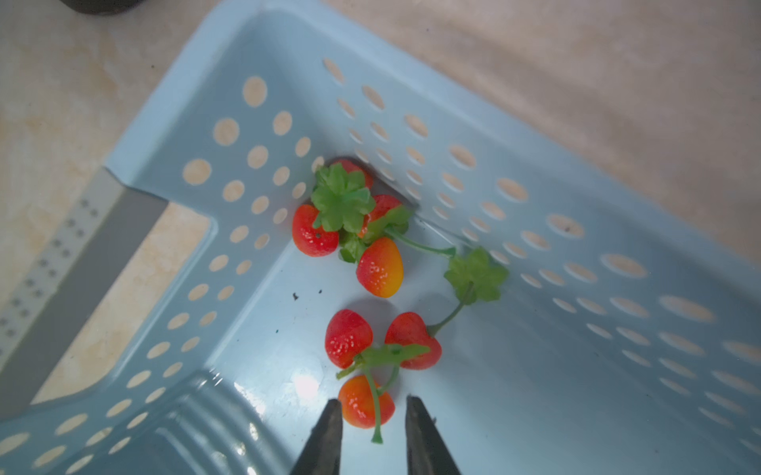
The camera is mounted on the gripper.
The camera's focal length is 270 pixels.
Is the arm lined up on the strawberry near 315,241, give or take 2.1cm? Return a boolean.
Answer: false
Tell me how to nudge the arm so it's aiming right at the green leaf near 342,198. Use a full sentence.
Answer: To aim the arm at the green leaf near 342,198, jog it 2cm to the left and 5cm up.
Need the left-right offset of the light blue perforated basket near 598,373 wrt the fingertips. Use a full sentence.
Answer: In the left-right direction, the light blue perforated basket is displaced from the claw by 10cm to the right.
Moving forward 8cm along where it's aimed, does the hand stay short of the green leaf near 342,198? Return a boolean.
Answer: false
